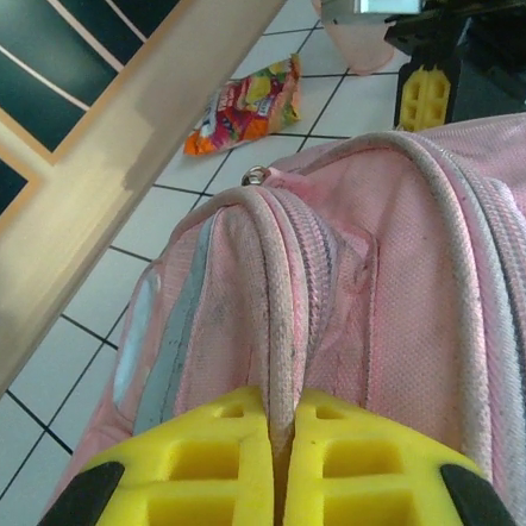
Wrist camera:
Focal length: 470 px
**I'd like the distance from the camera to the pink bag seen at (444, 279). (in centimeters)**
The pink bag seen at (444, 279) sits 9.2 centimeters from the camera.

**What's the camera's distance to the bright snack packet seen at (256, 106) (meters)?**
Relative to the camera, the bright snack packet seen at (256, 106) sits at a depth of 0.554 meters.

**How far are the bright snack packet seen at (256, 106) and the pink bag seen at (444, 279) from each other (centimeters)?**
Taking depth into account, the bright snack packet seen at (256, 106) and the pink bag seen at (444, 279) are 49.4 centimeters apart.

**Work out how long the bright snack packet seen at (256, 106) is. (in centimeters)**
Measured along its longest side, the bright snack packet seen at (256, 106) is about 14.0 centimeters.

